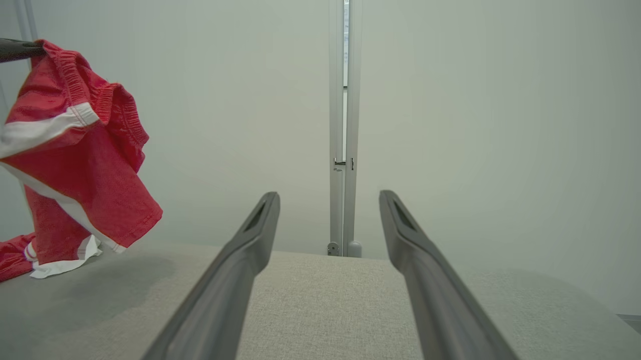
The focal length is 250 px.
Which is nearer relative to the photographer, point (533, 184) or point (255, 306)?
point (255, 306)

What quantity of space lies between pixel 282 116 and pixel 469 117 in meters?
0.483

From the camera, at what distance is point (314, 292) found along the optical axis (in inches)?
14.16

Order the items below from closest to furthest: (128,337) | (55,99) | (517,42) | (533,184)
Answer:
(55,99) < (128,337) < (517,42) < (533,184)

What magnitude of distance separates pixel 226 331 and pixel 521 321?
0.403 metres

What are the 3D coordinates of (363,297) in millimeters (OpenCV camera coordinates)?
(62, 169, 350)

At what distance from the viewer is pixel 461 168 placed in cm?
63.8

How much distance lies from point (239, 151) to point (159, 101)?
0.291 metres

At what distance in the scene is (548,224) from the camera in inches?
24.71

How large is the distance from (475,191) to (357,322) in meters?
0.518

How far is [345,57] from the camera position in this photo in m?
0.618

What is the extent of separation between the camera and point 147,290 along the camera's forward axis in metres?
0.362

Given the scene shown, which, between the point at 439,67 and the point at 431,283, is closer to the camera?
the point at 431,283

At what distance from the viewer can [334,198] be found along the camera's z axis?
721mm

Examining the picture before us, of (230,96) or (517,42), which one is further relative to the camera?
(230,96)

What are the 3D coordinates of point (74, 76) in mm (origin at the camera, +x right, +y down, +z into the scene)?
(-279, -117, 267)

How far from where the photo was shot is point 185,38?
0.672m

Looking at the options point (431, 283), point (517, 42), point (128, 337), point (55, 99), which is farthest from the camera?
point (517, 42)

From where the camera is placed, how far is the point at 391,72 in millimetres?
614

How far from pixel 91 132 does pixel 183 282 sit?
24.6 cm

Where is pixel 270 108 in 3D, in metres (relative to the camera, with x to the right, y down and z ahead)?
(-0.139, -0.198, 0.685)

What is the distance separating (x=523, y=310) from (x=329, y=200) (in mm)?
484

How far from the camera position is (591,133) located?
0.557 metres
